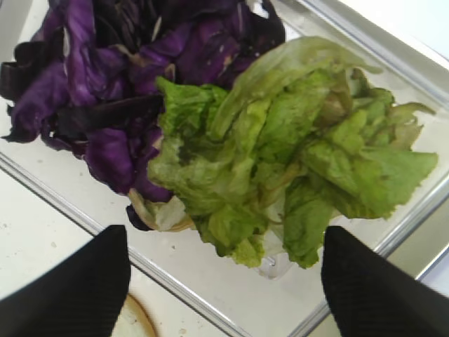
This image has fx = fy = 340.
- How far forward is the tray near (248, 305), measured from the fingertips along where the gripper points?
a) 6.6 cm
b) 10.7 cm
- a
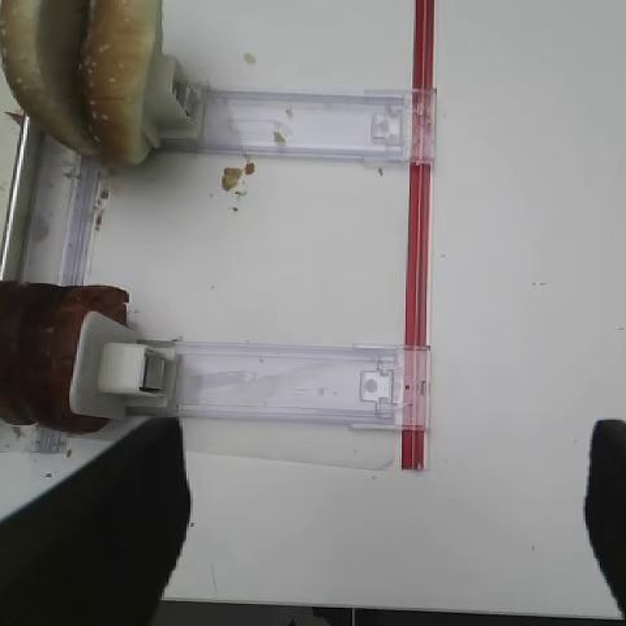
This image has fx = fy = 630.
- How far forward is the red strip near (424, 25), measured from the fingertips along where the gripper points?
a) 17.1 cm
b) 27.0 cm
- b
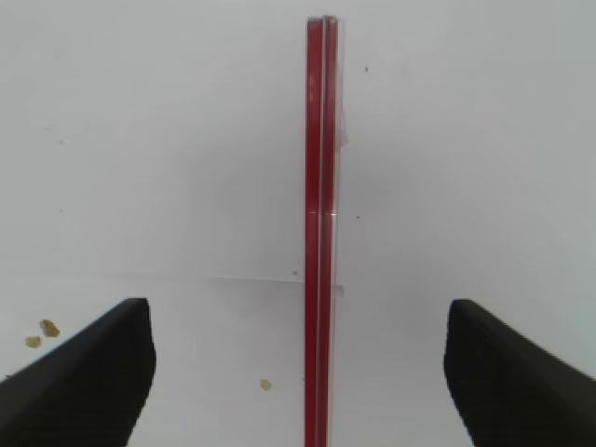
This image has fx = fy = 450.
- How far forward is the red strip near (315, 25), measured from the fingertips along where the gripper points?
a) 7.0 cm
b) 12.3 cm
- a
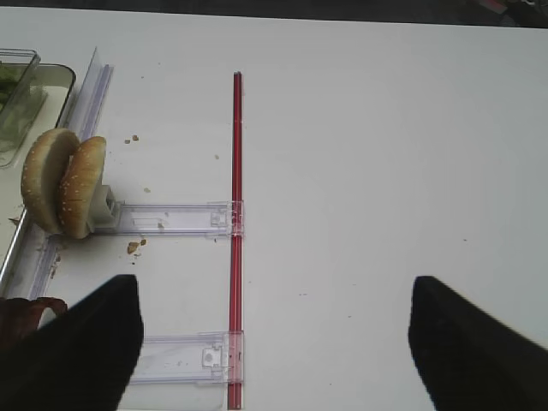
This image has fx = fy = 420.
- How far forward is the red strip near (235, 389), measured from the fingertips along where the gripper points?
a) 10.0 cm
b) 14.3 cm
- b
